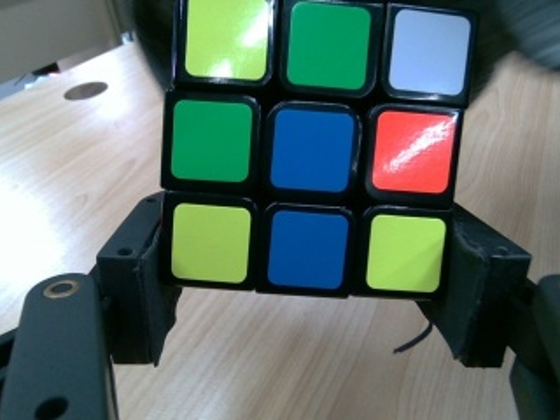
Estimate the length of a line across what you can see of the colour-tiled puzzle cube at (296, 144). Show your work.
Actual size ~ 6.2 cm
Opposite edges: (166, 132), (457, 159)
Size in pixels = sqrt((457 - 166)**2 + (159 - 132)**2) = 292 px
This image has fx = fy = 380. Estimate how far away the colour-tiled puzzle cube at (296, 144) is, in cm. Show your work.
Depth = focal length * actual size / size in pixels = 380 * 6.2 / 292 = 8.1 cm
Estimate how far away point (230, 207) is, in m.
0.080
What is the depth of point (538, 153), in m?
0.264
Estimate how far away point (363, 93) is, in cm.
7.8
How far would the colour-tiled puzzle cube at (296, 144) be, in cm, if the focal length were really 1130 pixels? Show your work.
Depth = focal length * actual size / size in pixels = 1130 * 6.2 / 292 = 24.0 cm
